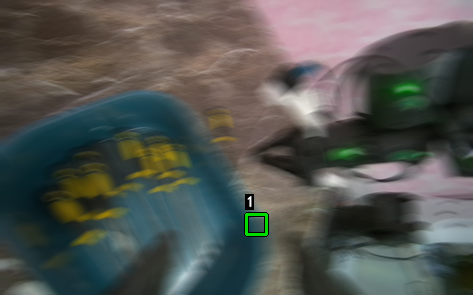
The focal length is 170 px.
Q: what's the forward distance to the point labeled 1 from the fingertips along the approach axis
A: 8.5 cm.
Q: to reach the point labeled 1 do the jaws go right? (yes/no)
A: Yes.
